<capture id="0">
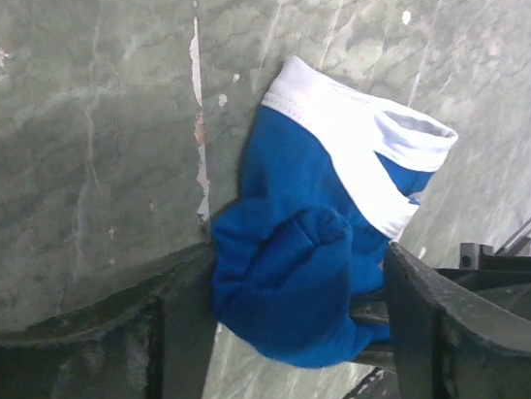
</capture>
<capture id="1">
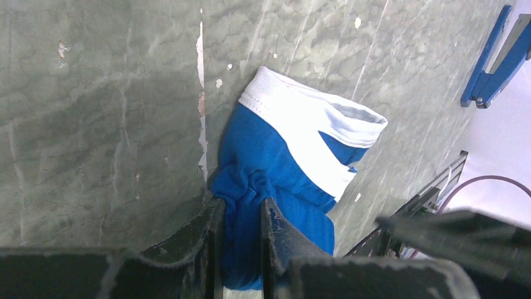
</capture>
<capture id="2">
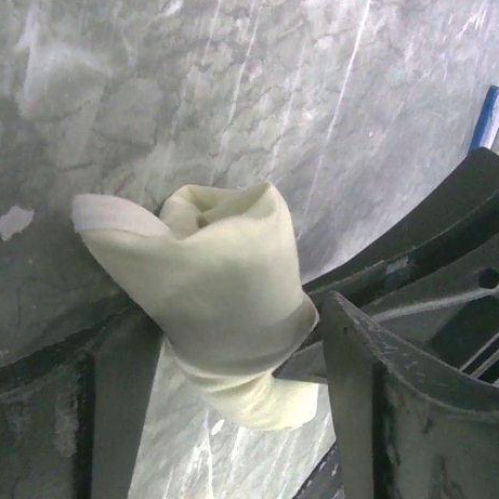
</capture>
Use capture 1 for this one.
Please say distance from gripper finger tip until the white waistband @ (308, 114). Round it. Approx. 5 centimeters.
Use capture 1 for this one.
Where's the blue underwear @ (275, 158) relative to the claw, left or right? Right.
